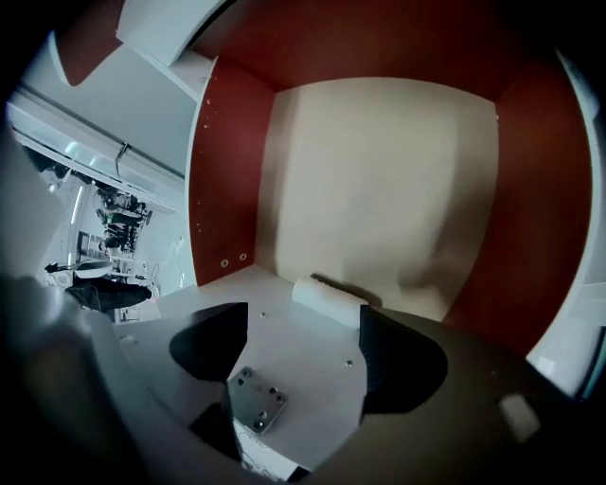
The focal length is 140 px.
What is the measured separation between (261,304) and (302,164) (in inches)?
6.54

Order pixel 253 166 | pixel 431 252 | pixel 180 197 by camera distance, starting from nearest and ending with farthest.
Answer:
pixel 431 252, pixel 253 166, pixel 180 197

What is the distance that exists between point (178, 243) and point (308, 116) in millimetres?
1665

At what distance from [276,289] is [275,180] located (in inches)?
5.54

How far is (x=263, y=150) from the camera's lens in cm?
17.4

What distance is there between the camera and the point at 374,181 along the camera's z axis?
0.12m

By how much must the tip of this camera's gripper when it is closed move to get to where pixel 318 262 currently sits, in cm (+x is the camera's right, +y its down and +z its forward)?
(2.6, -2.1, 5.9)

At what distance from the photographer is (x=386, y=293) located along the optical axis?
0.13 m

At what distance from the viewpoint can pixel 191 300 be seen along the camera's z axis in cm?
12.8

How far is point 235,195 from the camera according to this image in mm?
164

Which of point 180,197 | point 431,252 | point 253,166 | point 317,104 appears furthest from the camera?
point 180,197

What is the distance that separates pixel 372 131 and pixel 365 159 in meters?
0.03

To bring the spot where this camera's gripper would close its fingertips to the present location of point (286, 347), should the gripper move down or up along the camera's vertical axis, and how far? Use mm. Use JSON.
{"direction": "down", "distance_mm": 44}

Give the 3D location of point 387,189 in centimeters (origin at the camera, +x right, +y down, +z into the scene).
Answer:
(7.8, -4.2, 11.6)

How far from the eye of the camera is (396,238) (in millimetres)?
120

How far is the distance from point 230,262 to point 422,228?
22.9 cm

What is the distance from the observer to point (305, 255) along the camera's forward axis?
0.17 meters

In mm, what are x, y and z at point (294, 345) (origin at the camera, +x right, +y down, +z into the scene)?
(-8, 97, 108)

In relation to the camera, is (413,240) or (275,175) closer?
(413,240)

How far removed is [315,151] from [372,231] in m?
0.10

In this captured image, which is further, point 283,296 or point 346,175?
point 283,296

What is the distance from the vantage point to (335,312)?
0.435ft

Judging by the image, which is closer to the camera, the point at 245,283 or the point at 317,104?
the point at 317,104

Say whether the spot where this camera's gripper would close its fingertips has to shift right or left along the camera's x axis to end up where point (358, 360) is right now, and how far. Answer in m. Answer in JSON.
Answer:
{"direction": "right", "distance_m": 0.055}

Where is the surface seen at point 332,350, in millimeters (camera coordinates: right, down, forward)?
(27, 101, 105)

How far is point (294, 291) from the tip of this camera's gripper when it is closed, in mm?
51

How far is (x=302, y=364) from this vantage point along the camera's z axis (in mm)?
92
